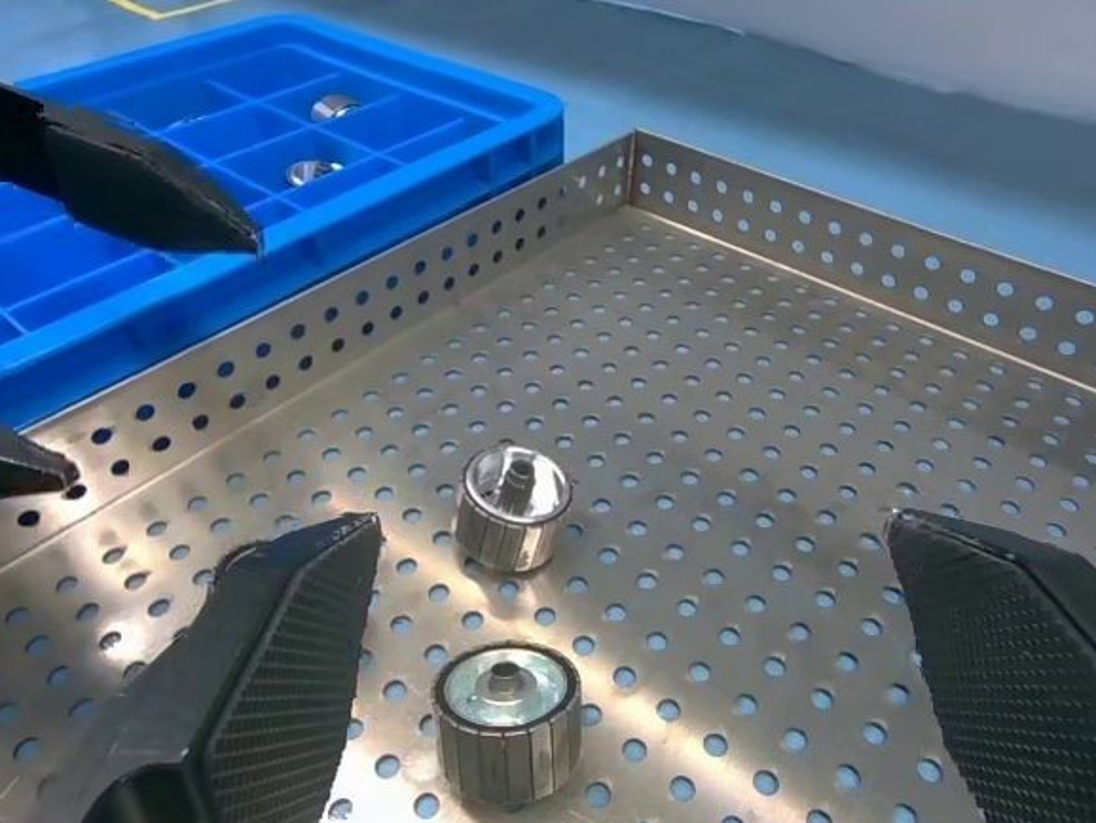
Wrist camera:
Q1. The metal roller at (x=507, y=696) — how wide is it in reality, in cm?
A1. Side to side, the width of the metal roller at (x=507, y=696) is about 3.5 cm.

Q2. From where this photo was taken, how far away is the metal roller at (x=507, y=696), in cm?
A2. In camera coordinates, the metal roller at (x=507, y=696) has a depth of 18.7 cm.

